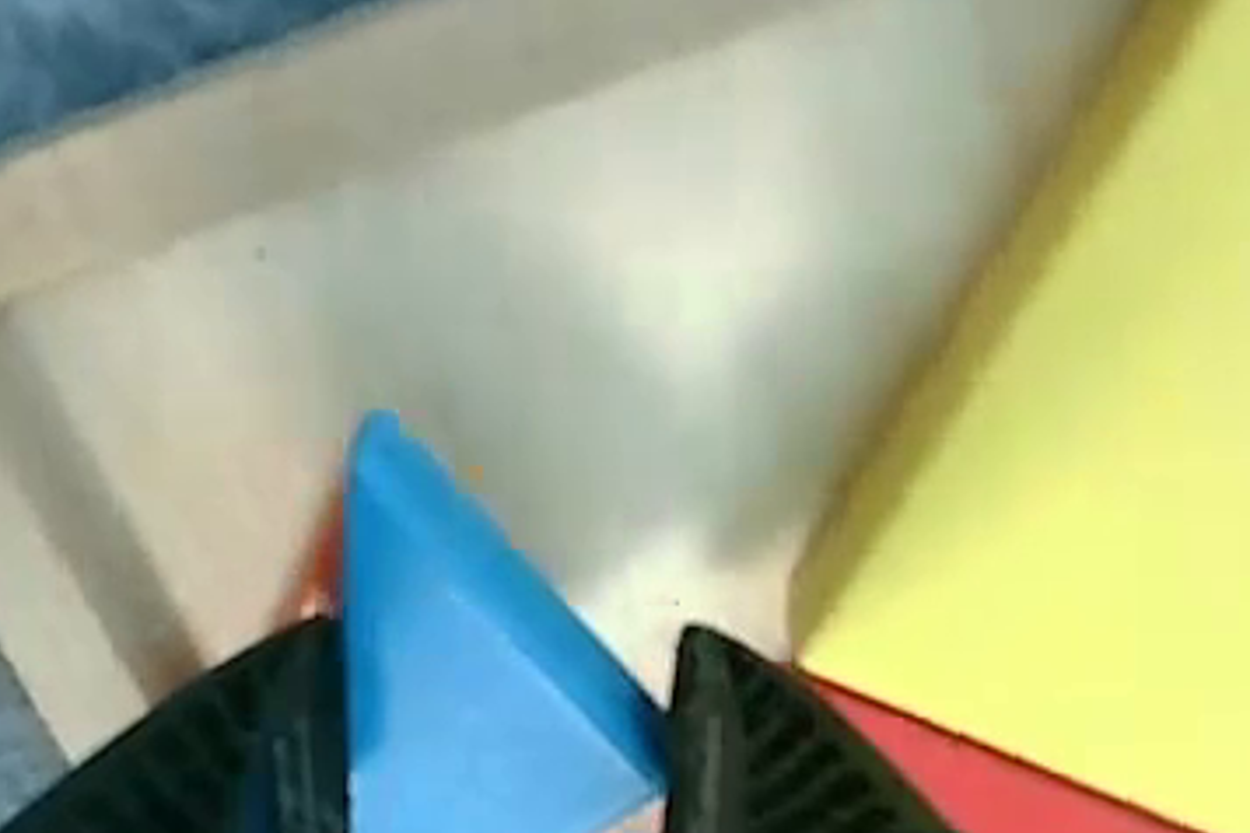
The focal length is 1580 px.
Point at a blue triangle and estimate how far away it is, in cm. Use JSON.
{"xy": [505, 740], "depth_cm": 11.6}
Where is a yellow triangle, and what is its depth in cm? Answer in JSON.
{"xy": [1136, 554], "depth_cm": 12.1}
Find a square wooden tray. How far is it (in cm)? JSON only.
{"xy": [621, 204], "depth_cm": 11.9}
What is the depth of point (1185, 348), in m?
0.114
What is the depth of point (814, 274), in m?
0.120
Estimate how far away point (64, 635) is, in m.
0.129
